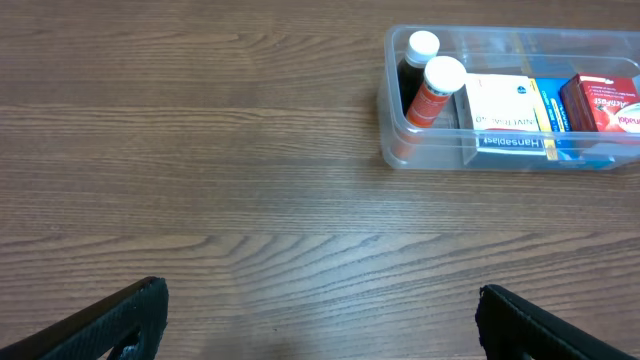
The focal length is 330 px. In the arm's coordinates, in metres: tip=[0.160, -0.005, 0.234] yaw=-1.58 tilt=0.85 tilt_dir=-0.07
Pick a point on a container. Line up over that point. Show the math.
Container: at (536, 53)
Going straight down, the gripper lands at: (303, 309)
Gap right in the image: about 0.259 m
Gap up in the image: about 0.271 m
Image right, in the arm's axes = (cos(yaw), sin(yaw)) = (cos(-1.58), sin(-1.58)) = (-0.009, -1.000)
Image up, in the arm's axes = (-sin(yaw), cos(yaw)) = (1.000, -0.009)
Move = gap right * image right + gap up * image up = 0.259 * (-0.009, -1.000) + 0.271 * (1.000, -0.009) = (0.269, -0.261) m
Goal = tip + move = (0.160, -0.005) + (0.269, -0.261) = (0.429, -0.266) m
Distance to move = sqrt(0.269^2 + (-0.261)^2) = 0.375 m
Lined up to begin with (within 0.02 m)? 0.375 >= 0.02, so no
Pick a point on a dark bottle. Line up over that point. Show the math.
Dark bottle: at (423, 46)
Going straight down, the gripper lands at: (303, 309)
Gap right in the image: about 0.105 m
Gap up in the image: about 0.228 m
Image right, in the arm's axes = (cos(yaw), sin(yaw)) = (cos(-1.58), sin(-1.58)) = (-0.009, -1.000)
Image up, in the arm's axes = (-sin(yaw), cos(yaw)) = (1.000, -0.009)
Move = gap right * image right + gap up * image up = 0.105 * (-0.009, -1.000) + 0.228 * (1.000, -0.009) = (0.227, -0.107) m
Goal = tip + move = (0.160, -0.005) + (0.227, -0.107) = (0.387, -0.112) m
Distance to move = sqrt(0.227^2 + (-0.107)^2) = 0.251 m
Lined up to begin with (within 0.02 m)? 0.251 >= 0.02, so no
